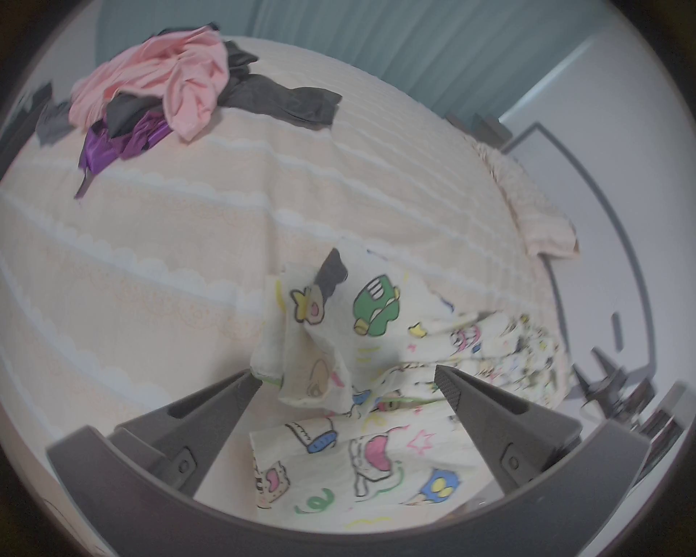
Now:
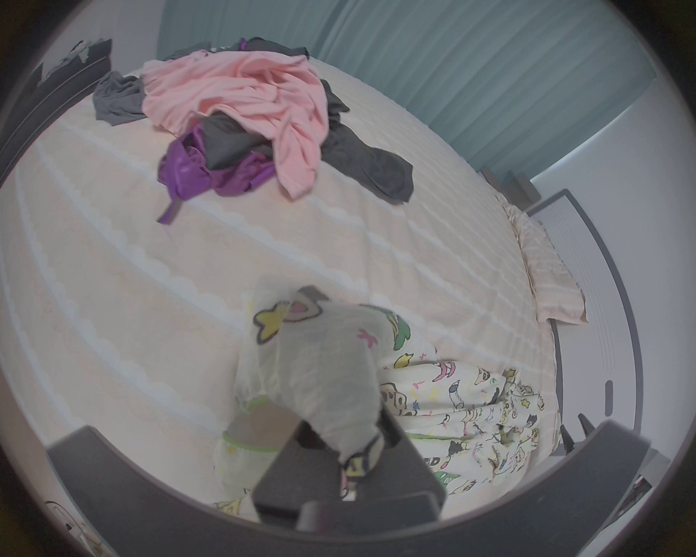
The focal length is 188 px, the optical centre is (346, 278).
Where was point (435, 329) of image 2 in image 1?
[380, 248]
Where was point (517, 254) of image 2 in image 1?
[493, 187]
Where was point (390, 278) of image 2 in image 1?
[304, 193]
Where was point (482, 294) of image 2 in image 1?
[450, 216]
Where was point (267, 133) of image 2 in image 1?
[158, 92]
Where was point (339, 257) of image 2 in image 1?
[234, 179]
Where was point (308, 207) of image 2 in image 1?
[205, 144]
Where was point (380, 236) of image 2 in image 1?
[292, 156]
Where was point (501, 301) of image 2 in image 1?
[477, 227]
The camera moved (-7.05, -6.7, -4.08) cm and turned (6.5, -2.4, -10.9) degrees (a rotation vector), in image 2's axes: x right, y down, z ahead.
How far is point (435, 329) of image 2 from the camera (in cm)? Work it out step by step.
In image 1: (380, 248)
Lens distortion: too large to triangulate
Depth by eye ≈ 22.2 cm
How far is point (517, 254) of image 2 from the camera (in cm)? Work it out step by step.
In image 1: (493, 187)
Lens distortion: too large to triangulate
Depth by eye ≈ 61.1 cm
